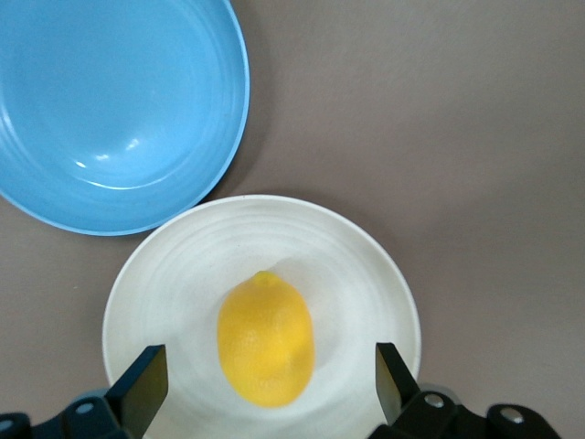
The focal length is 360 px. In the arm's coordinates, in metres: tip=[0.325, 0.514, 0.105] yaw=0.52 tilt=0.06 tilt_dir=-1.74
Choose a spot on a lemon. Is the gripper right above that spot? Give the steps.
Lemon: pixel (265, 326)
Spot straight below the gripper: (279, 305)
Offset right in the picture ≈ -0.007 m
Offset up in the picture ≈ -0.010 m
Picture right, in the arm's axes = (cos(yaw), sin(yaw)) = (cos(0.52), sin(0.52)) = (0.868, 0.497)
Picture up, in the arm's axes = (-sin(yaw), cos(yaw)) = (-0.497, 0.868)
Move = offset right * picture right + offset up * picture up = -0.007 * (0.868, 0.497) + (-0.010) * (-0.497, 0.868) = (-0.001, -0.012) m
Target = tip + move = (0.325, 0.514) + (-0.001, -0.012) = (0.324, 0.502) m
Length of the move = sqrt((-0.001)^2 + (-0.012)^2) = 0.012 m
Lined up (within 0.02 m)? 0.012 < 0.02, so yes
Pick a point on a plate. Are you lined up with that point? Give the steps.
Plate: pixel (174, 283)
Spot straight below the gripper: (279, 305)
Offset right in the picture ≈ -0.076 m
Offset up in the picture ≈ 0.002 m
Picture right, in the arm's axes = (cos(yaw), sin(yaw)) = (cos(0.52), sin(0.52)) = (0.868, 0.497)
Picture up, in the arm's axes = (-sin(yaw), cos(yaw)) = (-0.497, 0.868)
Move = offset right * picture right + offset up * picture up = -0.076 * (0.868, 0.497) + 0.002 * (-0.497, 0.868) = (-0.067, -0.036) m
Target = tip + move = (0.325, 0.514) + (-0.067, -0.036) = (0.258, 0.478) m
Length of the move = sqrt((-0.067)^2 + (-0.036)^2) = 0.076 m
Lined up (within 0.02 m)? 0.076 >= 0.02, so no
